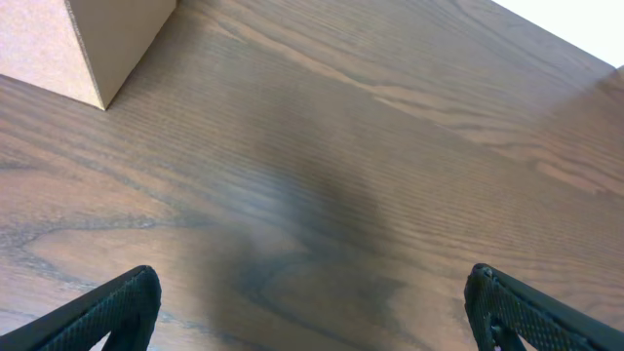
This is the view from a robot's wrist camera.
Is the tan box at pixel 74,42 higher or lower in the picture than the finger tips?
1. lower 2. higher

2.

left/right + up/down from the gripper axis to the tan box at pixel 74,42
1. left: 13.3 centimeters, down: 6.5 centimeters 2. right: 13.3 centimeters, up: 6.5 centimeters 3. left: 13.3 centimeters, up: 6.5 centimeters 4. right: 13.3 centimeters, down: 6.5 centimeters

3.

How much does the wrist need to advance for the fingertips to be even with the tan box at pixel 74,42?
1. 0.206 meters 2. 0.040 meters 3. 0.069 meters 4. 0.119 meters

4.

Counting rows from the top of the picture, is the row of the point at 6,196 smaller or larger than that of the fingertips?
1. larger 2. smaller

2.

